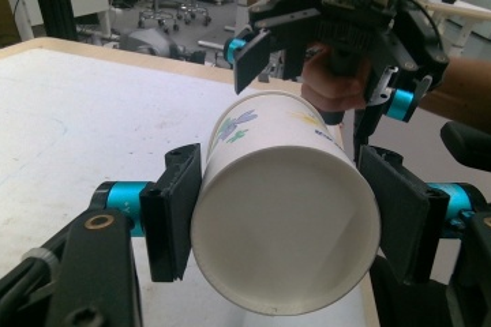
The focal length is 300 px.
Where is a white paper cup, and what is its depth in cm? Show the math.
Pixel: (287, 222)
Opposite edges: (198, 262), (347, 158)
Apparent span = sqrt((347 - 198)^2 + (262 - 158)^2) = 182 px
Real span: about 5.0 cm
Distance from the camera = focal length * real span / apparent span = 300 * 5.0 / 182 = 8.2 cm
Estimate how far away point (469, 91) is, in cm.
29.0
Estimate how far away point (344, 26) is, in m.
0.199
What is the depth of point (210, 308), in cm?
19.0
